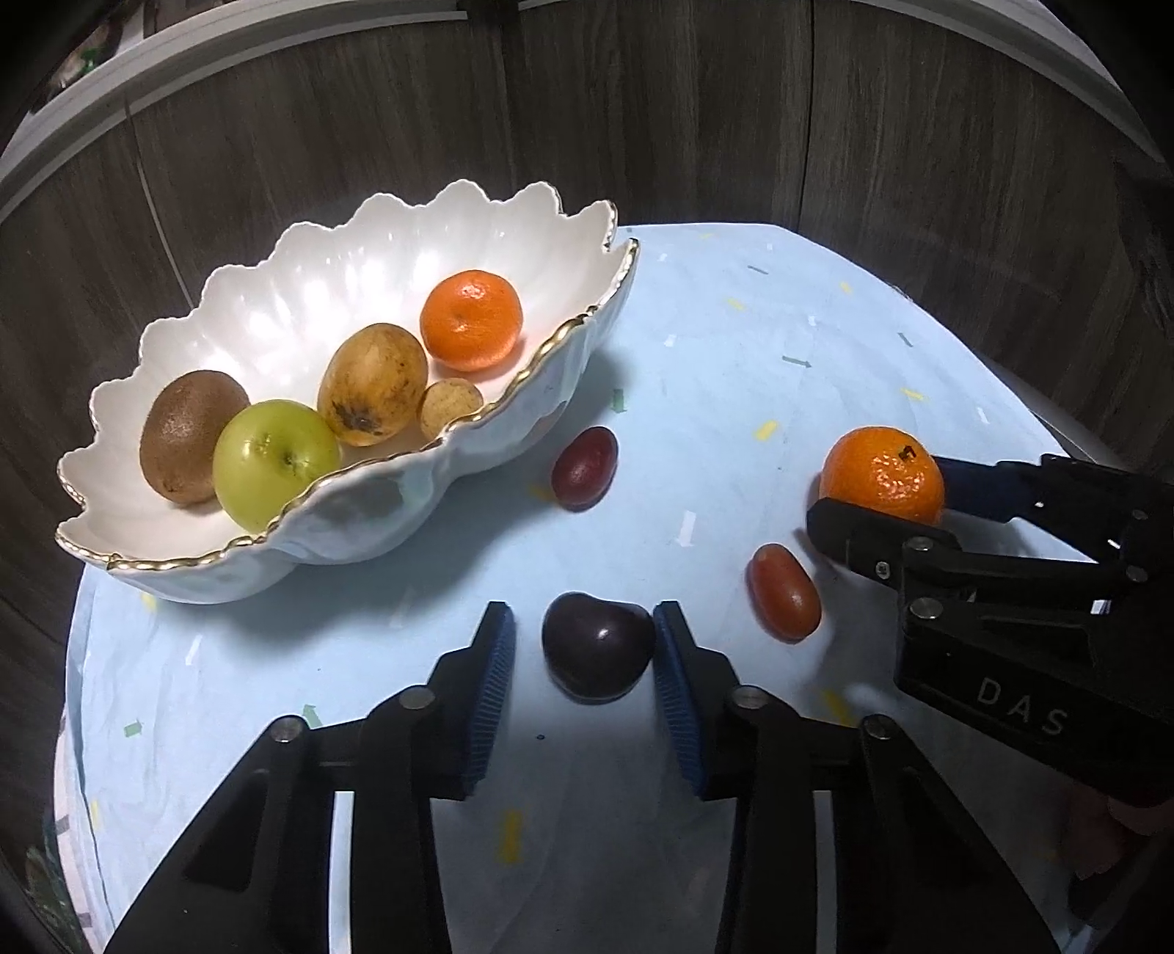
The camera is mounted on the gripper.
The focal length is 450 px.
Should a gripper that must stay clear of the red date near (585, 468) avoid moving right from the small brown fruit near (376, 376), as seen by the camera?
1: yes 2: no
1: yes
Working up from the photo's lower edge, would the red date be met later than the mandarin near (470, 319)?
1: no 2: yes
1: no
Suppose the image is cut in two down the middle and only the left piece is saved. Is the part of the white scalloped bowl near (271, 323) in the saved piece?
1: yes 2: no
1: yes
